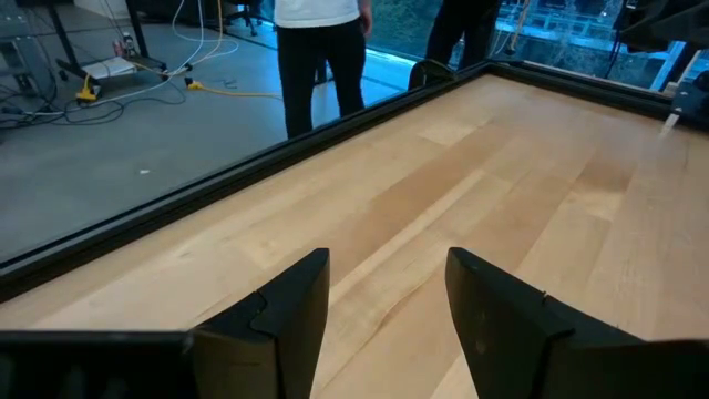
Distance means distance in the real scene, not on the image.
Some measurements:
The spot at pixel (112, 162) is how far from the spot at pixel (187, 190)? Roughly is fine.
6 feet
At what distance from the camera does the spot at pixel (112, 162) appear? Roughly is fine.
6 feet
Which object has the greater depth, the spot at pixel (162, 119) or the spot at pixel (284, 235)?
the spot at pixel (162, 119)
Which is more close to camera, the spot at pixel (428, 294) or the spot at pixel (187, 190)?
the spot at pixel (428, 294)
